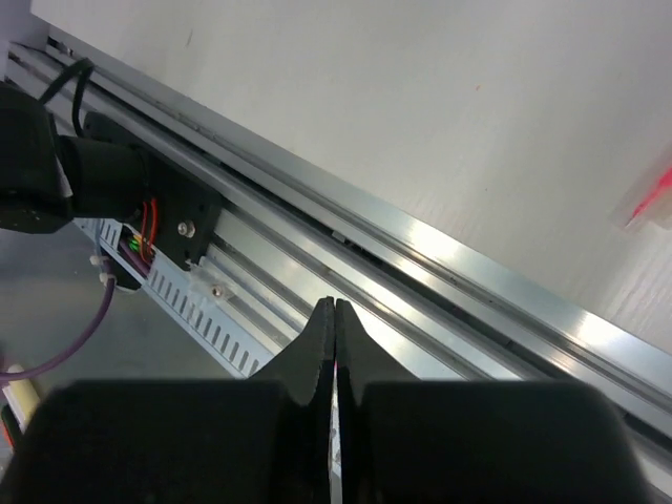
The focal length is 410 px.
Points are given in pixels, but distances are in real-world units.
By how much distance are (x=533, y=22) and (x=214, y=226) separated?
0.802ft

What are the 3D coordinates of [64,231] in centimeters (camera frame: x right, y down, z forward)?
(-30.5, -2.8, 45.0)

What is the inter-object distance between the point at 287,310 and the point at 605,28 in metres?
0.23

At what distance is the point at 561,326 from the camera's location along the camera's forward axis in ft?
0.66

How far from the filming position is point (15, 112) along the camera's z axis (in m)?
0.25

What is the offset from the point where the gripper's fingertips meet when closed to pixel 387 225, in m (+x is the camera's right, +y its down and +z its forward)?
(0.030, -0.038, 0.097)

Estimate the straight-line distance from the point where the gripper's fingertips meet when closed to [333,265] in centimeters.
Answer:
11.8

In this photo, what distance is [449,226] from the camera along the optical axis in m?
0.23

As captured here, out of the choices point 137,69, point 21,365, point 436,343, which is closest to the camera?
point 436,343

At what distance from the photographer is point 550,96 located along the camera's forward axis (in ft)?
0.65

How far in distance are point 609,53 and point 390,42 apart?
11.3 cm

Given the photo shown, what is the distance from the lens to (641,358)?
18.5 centimetres

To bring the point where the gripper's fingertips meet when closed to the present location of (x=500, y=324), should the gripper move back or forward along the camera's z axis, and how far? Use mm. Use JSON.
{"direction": "forward", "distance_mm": 68}

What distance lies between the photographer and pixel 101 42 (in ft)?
1.28

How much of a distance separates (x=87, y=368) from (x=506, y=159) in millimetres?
457

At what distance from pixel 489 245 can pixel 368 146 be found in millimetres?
93

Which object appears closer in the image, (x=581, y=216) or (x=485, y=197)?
(x=581, y=216)

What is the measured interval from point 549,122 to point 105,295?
38.6 cm

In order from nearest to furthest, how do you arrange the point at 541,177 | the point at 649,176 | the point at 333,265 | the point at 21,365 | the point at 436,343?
the point at 649,176
the point at 541,177
the point at 436,343
the point at 333,265
the point at 21,365

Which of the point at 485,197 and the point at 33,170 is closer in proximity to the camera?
the point at 485,197

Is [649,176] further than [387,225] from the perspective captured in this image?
No

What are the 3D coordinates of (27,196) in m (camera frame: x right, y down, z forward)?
(-0.197, -0.038, 0.256)

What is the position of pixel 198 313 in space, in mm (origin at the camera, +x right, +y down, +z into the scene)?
(-115, 46, 333)

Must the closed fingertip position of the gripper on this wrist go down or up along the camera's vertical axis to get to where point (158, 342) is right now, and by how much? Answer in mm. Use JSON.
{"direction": "down", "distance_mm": 58}

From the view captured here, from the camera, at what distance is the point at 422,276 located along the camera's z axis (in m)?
0.24

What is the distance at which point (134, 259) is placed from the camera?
379 mm

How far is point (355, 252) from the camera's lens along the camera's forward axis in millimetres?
266
